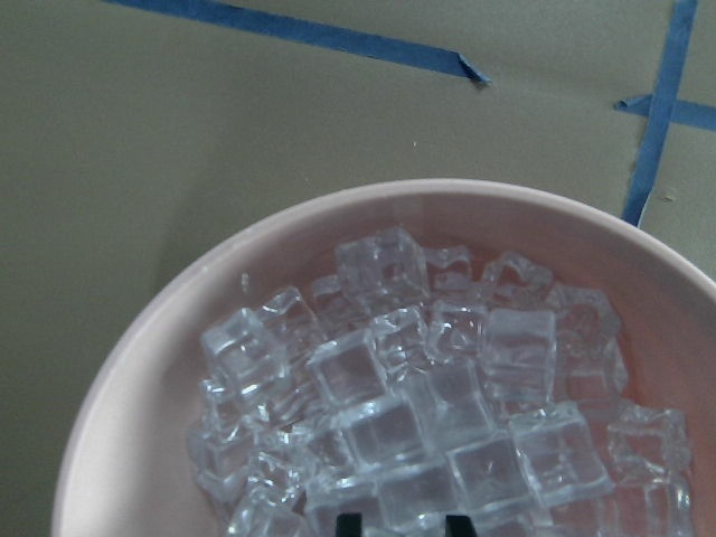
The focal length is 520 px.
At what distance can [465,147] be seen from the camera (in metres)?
0.23

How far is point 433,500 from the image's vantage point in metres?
0.16

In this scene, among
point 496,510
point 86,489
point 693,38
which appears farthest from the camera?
point 693,38

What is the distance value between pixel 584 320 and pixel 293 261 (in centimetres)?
9.5

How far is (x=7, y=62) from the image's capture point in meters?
0.24

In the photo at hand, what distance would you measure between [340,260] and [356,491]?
0.07 m

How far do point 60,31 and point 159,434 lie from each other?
19.0cm

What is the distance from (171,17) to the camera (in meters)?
0.23

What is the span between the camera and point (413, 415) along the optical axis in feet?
0.54

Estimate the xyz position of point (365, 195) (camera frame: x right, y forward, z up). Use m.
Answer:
(0.001, 0.128, 0.018)

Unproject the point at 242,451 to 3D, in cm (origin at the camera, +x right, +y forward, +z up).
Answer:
(-4.0, 17.7, -6.3)

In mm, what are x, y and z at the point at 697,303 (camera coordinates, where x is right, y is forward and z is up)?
(88, 134, -10)

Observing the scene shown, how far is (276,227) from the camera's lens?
12.9 centimetres

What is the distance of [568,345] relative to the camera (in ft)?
0.55

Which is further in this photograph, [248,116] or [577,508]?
[248,116]

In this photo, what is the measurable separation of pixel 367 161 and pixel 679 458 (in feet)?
0.53

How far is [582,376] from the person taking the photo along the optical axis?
0.17 m

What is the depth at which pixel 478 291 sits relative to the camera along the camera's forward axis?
17.1 cm

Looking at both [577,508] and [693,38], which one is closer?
[577,508]

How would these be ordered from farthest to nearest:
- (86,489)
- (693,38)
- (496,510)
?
(693,38)
(496,510)
(86,489)

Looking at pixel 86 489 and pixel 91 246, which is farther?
pixel 91 246

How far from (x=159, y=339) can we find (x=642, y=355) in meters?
0.15

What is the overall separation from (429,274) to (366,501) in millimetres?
75
